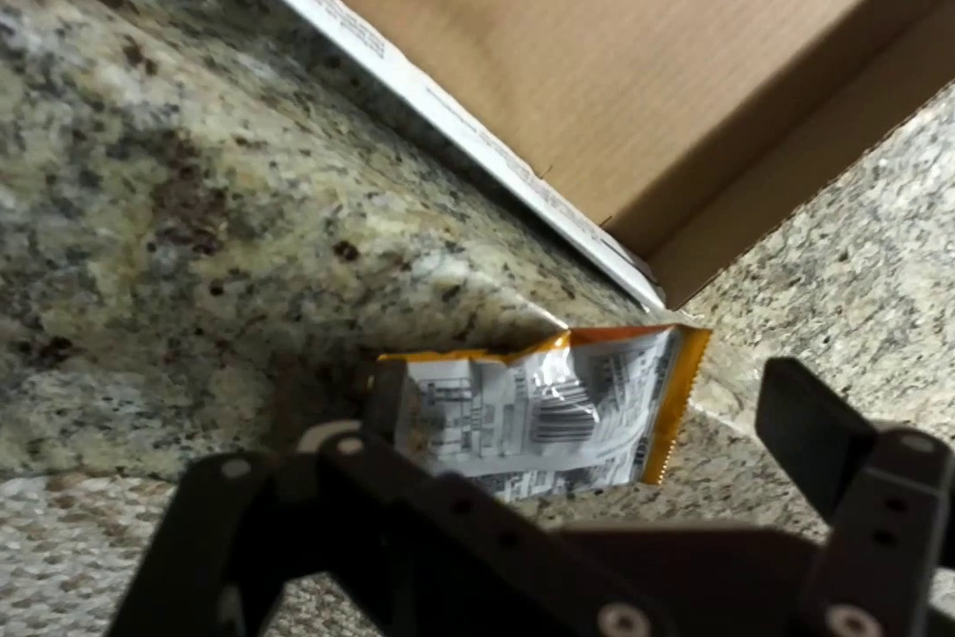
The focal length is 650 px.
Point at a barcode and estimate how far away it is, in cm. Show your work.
Location: (567, 418)
Edges: (538, 411), (596, 410)
Span in pixels = sqrt((596 - 538)^2 + (411 - 410)^2) = 58 px
Actual span ≈ 1.9 cm
Distance = focal length * actual span / span in pixels = 650 * 1.9 / 58 = 21.3 cm
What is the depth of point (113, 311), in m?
0.18
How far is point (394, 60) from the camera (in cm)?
25.1
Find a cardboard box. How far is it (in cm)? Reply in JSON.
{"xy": [689, 111], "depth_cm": 30.9}
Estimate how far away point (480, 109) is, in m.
0.29
